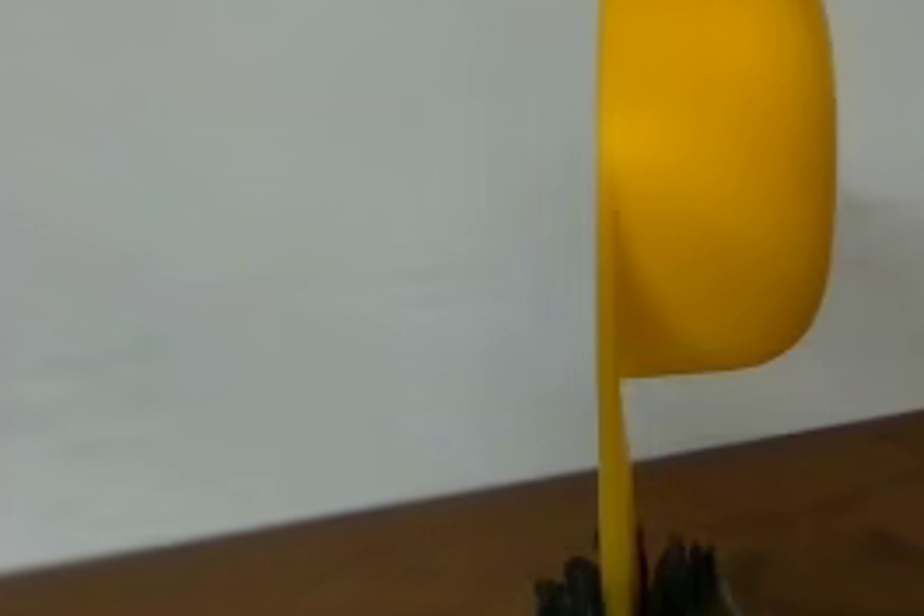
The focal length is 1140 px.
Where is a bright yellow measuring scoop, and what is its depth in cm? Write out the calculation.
Location: (715, 92)
Endpoints: (601, 276), (825, 278)
Size in the image = √((825 - 601)² + (278 - 276)²) = 224 px
Physical size ≈ 2.3 cm
Depth = focal length · physical size / size in the image = 1140 · 2.3 / 224 = 11.7 cm
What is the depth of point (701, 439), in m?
0.601
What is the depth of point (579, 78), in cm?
44.5
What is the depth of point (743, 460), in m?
0.603
